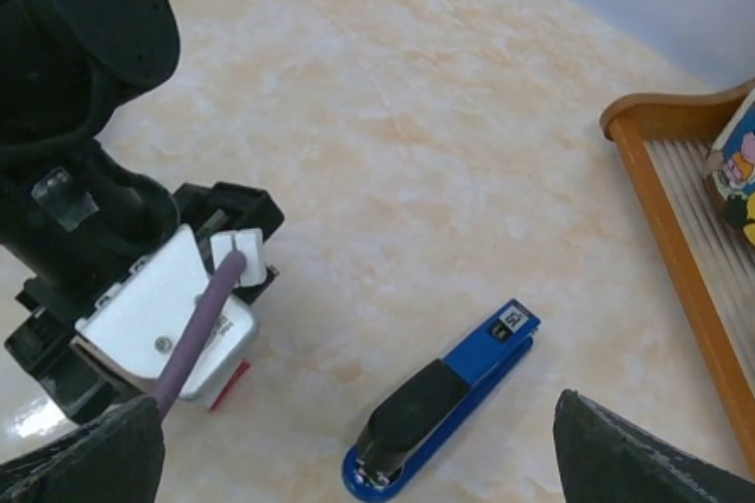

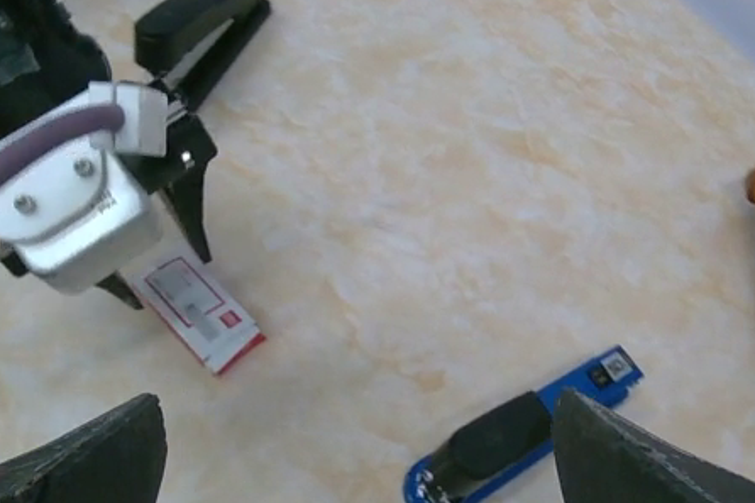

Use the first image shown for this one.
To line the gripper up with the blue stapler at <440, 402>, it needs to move 1.5 inches right.
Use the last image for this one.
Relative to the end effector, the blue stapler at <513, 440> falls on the right.
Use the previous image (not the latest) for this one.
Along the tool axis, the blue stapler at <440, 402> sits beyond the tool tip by 4.3 inches.
